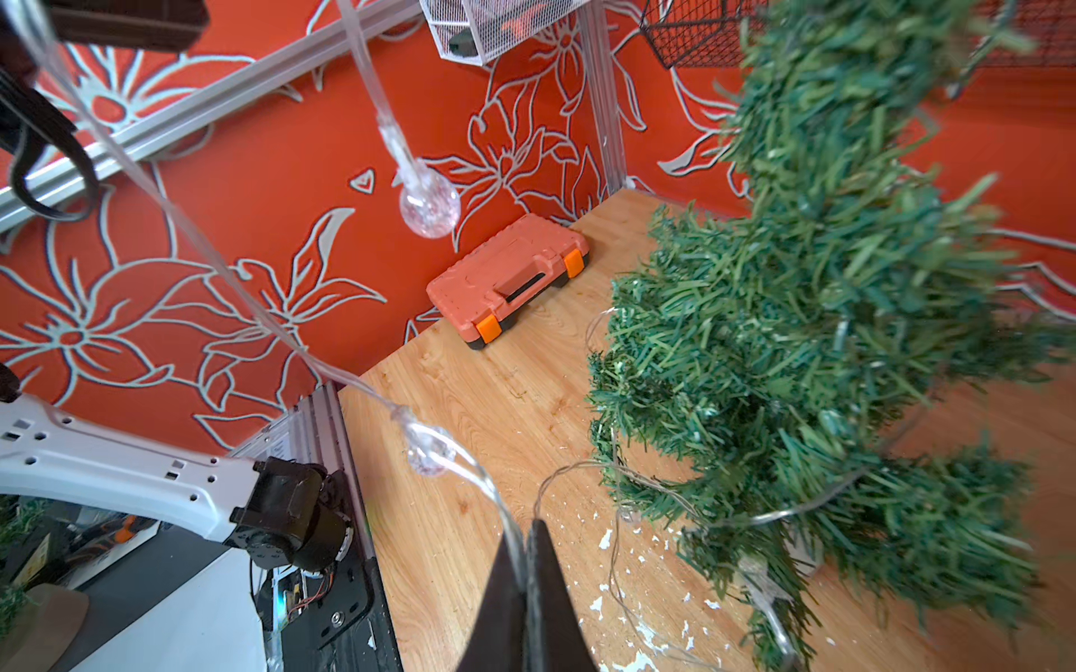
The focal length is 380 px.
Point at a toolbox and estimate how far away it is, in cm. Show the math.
Position in the image: (506, 279)
Opposite edges: (449, 321), (568, 228)
Apparent size = √((568 − 449)² + (321 − 228)²) = 151 px
Real size ≈ 26.6 cm
Distance = focal length × real size / apparent size = 380 × 26.6 / 151 = 66.9 cm
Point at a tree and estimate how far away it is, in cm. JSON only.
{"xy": [814, 350], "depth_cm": 14.5}
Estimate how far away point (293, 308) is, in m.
0.640
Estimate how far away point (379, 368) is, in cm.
69.7
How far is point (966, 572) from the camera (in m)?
0.133
